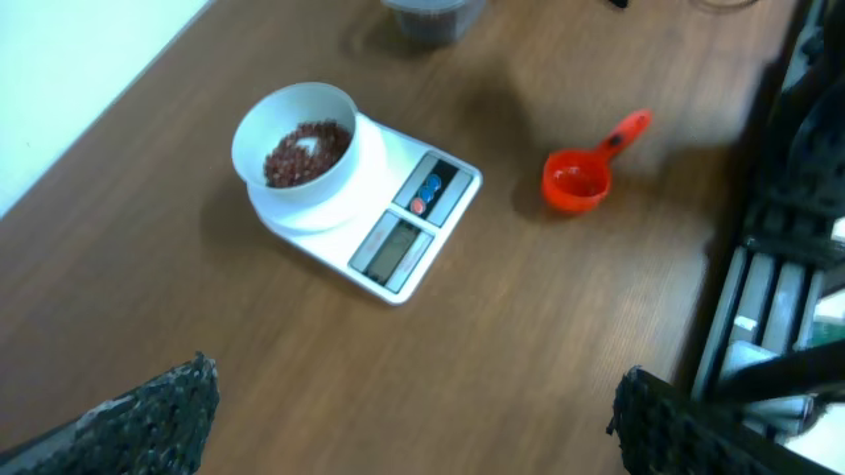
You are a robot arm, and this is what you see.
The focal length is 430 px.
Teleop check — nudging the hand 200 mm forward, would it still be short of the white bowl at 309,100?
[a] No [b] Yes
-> b
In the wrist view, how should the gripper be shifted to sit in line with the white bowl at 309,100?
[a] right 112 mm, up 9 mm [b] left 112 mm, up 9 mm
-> b
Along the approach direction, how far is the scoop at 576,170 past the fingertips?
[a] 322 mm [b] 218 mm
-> a
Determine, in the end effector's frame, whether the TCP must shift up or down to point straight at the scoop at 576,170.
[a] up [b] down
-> b
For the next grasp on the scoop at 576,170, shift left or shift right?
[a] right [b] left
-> a
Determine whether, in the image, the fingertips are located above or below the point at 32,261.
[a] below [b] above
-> a
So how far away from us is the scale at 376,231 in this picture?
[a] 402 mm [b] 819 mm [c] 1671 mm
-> a
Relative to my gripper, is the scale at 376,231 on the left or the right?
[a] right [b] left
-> b
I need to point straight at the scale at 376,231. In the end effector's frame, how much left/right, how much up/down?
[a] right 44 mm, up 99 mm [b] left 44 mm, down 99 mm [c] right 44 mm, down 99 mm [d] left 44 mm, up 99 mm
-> b
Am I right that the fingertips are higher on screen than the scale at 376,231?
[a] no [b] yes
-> a
